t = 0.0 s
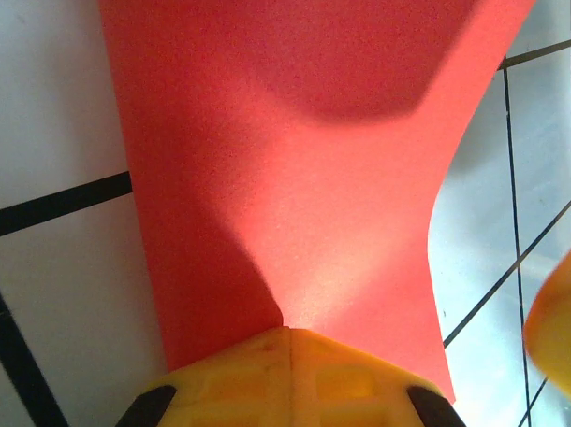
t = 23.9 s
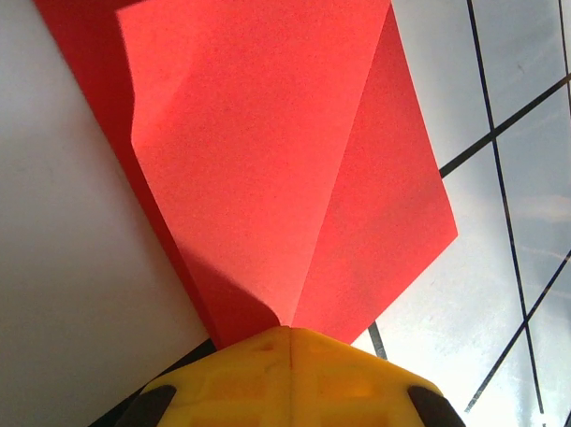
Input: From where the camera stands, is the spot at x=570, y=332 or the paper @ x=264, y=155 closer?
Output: The paper @ x=264, y=155
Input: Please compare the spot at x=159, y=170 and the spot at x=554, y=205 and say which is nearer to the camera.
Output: The spot at x=159, y=170
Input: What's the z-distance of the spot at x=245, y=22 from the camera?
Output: ~3.2 inches
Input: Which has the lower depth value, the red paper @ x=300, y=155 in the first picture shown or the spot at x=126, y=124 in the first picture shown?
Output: The spot at x=126, y=124 in the first picture shown
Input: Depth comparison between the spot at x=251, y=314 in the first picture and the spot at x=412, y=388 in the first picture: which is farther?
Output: The spot at x=251, y=314 in the first picture
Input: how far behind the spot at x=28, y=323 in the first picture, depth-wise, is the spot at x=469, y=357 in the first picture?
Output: ~4.2 inches
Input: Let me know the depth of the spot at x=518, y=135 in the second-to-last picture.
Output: ~7.2 inches
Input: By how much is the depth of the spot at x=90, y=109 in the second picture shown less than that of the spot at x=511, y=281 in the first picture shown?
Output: 4.9 inches
